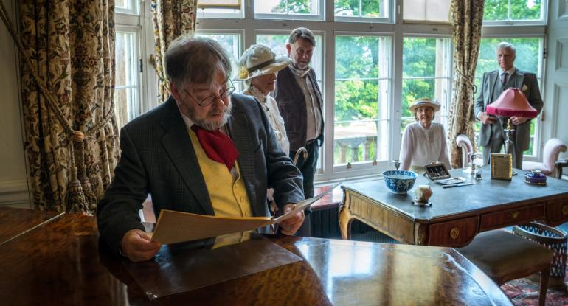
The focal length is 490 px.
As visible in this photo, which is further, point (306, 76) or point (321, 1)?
point (321, 1)

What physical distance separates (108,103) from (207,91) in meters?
1.41

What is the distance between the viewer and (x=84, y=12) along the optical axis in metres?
2.43

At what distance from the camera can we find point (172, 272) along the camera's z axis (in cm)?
107

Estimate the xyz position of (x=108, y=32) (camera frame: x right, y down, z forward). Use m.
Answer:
(-0.92, -0.64, 2.59)

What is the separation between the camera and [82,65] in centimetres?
248

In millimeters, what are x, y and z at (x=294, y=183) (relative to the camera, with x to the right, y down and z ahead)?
(35, 100, 1624)

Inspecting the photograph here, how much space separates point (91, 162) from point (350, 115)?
247 centimetres

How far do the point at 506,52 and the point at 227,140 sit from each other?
3760 millimetres

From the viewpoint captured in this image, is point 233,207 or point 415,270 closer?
point 415,270

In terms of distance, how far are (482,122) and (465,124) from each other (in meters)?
0.32

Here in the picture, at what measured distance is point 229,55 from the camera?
1.51 metres

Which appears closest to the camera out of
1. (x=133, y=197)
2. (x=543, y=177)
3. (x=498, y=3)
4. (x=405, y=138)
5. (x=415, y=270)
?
(x=415, y=270)

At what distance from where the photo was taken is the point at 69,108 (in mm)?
2400

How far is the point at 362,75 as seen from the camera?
14.4ft

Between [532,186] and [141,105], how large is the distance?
2.61 metres

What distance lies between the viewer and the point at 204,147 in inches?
58.6

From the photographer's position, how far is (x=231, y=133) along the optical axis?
1.59 metres

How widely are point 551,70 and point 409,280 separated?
4857mm

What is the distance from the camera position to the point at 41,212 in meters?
1.62

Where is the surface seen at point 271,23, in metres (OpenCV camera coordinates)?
(-0.10, -1.03, 3.92)

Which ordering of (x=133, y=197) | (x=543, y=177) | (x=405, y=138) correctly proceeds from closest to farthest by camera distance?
(x=133, y=197)
(x=543, y=177)
(x=405, y=138)
